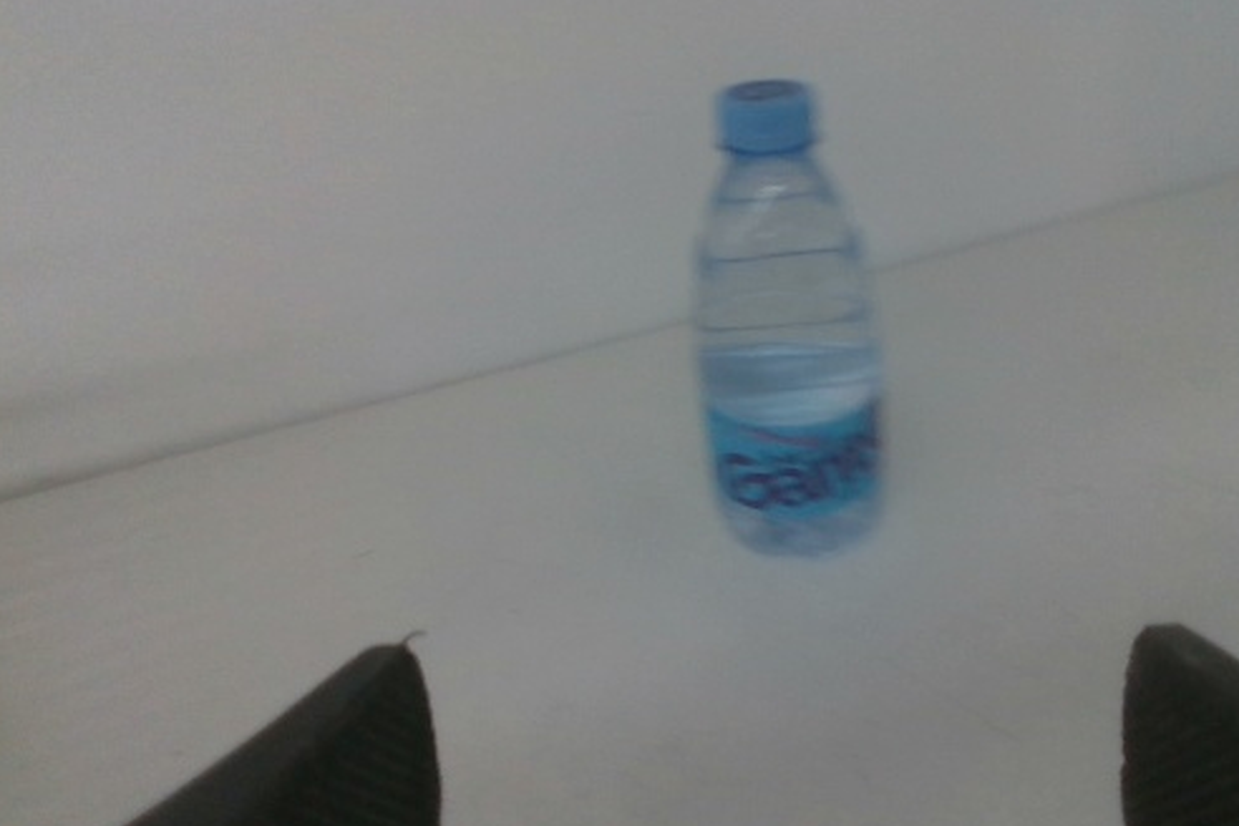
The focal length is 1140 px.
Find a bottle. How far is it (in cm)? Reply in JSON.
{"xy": [792, 363], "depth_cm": 37.3}
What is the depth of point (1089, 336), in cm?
53.5
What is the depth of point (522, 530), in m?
0.452
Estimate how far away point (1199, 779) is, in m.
0.101
